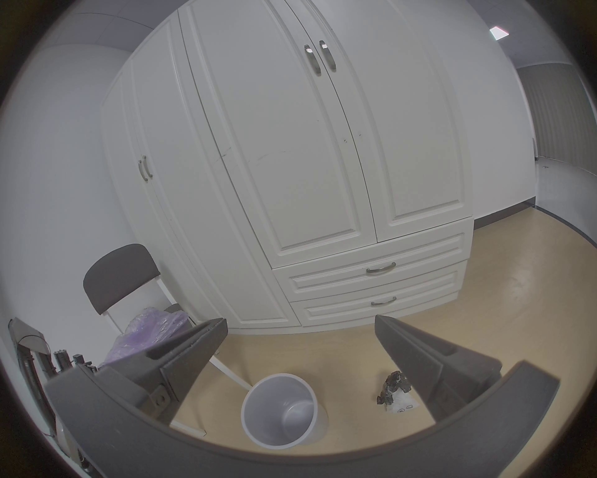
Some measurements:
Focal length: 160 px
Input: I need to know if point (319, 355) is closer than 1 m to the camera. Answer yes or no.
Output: Yes
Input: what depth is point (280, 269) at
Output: 0.609 m
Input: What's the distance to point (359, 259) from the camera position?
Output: 0.534 m
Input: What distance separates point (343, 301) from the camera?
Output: 0.634 m
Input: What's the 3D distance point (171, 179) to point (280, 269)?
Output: 0.574 m
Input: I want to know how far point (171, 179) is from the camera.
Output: 0.517 m
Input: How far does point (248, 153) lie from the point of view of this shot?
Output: 0.447 m
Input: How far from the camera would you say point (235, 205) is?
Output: 0.528 m
